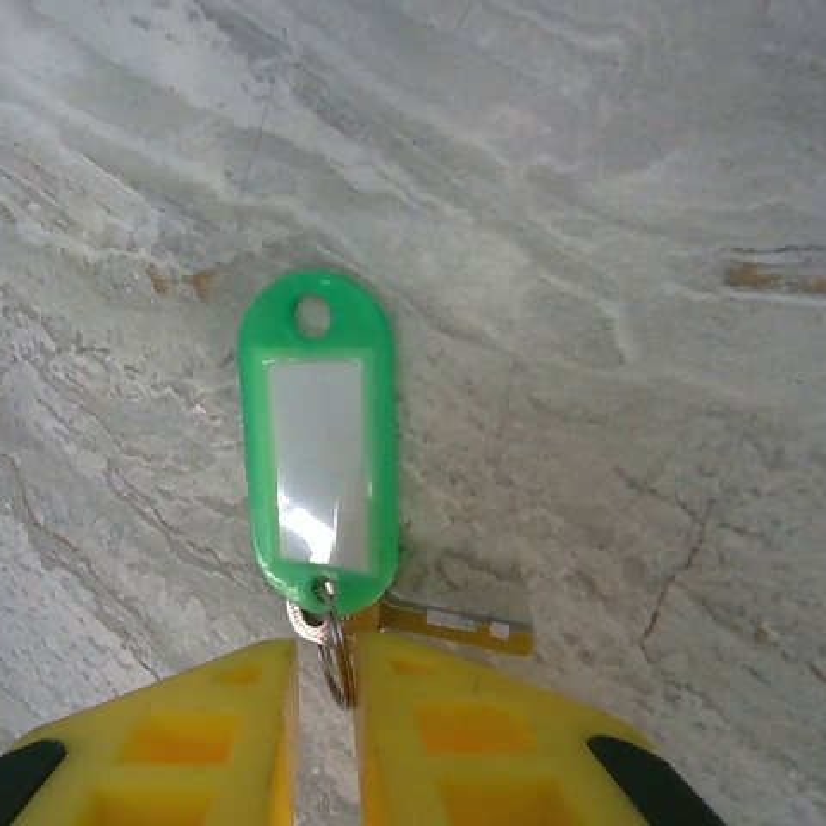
How much space is there between your fingertips and the green plastic-tagged key at (314, 388)?
Approximately 3.9 cm.

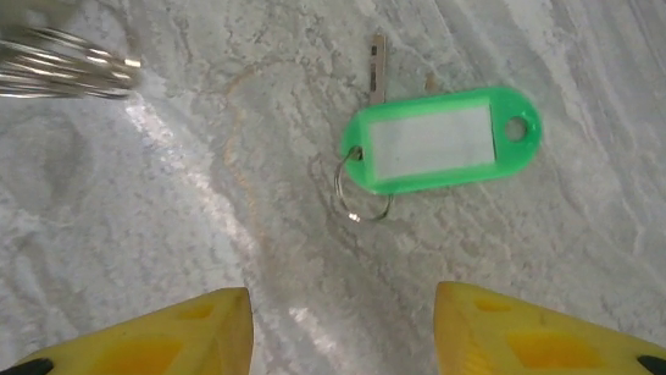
How much space is there between your fingertips and the green plastic-tagged key at (473, 136)?
Approximately 5.2 cm.

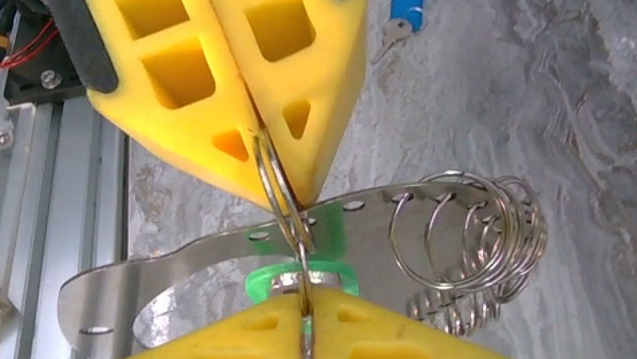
How much space is there between your fingertips and the metal key blade at (398, 28)?
Approximately 29.5 cm.

